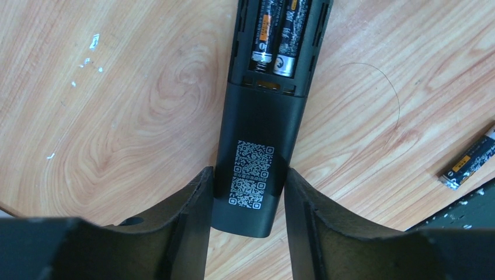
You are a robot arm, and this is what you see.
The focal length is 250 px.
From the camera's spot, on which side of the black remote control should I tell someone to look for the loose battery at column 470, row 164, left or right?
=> right
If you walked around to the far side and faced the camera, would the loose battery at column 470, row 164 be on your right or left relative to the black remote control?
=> left
